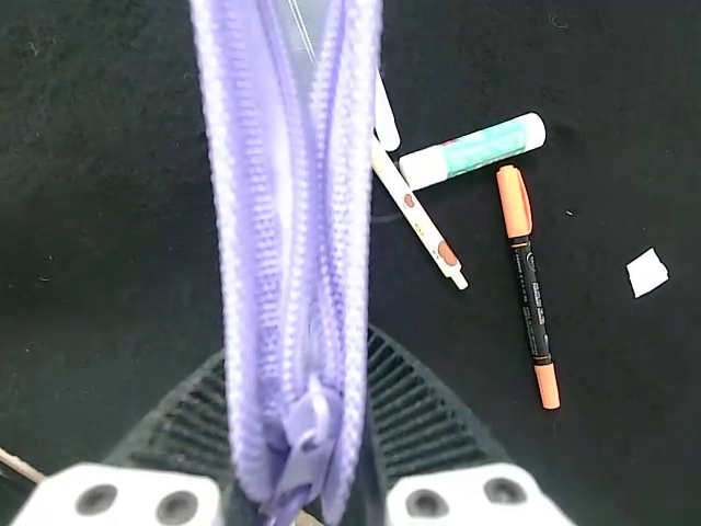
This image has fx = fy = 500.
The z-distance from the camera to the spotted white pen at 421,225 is 0.274 metres.
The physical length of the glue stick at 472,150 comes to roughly 0.082 metres.
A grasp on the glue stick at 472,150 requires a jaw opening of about 0.019 metres.
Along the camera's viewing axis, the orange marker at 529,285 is 0.281 metres out.
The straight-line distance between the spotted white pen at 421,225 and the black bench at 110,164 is 0.169 metres.
